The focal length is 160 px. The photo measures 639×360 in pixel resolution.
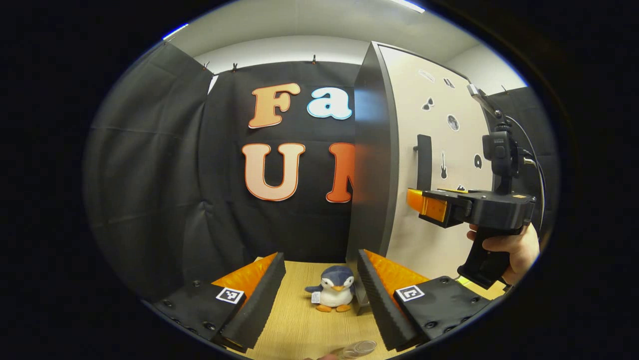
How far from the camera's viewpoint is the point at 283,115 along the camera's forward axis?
73.4 cm

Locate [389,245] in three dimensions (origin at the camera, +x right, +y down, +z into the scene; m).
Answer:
(0.135, 0.143, 0.285)

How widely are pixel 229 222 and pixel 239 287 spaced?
825mm

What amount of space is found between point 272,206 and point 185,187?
46.7 centimetres

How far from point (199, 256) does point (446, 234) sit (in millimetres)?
1019

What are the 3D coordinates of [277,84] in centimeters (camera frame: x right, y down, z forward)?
(-25.6, -63.0, 72.6)

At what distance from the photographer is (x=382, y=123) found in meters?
0.316

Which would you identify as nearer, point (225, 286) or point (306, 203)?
point (225, 286)

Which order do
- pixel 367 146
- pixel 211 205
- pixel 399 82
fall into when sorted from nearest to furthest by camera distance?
pixel 399 82 → pixel 367 146 → pixel 211 205

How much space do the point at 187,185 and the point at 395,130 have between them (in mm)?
867

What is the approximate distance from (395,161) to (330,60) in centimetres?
96.1

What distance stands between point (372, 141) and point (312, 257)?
0.694 m

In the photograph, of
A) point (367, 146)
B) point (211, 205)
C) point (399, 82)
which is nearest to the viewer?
point (399, 82)

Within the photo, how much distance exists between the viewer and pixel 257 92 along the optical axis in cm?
71.2

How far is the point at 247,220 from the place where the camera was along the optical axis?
29.44 inches

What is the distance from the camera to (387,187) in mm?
292

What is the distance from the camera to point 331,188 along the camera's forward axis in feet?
2.374

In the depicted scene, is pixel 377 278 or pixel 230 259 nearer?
pixel 377 278

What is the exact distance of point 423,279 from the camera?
0.072 meters

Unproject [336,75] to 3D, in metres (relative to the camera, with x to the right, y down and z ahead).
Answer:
(0.081, -0.719, 0.757)

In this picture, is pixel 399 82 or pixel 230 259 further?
pixel 230 259

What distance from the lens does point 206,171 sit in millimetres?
675

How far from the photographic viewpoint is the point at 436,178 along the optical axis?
26.9cm
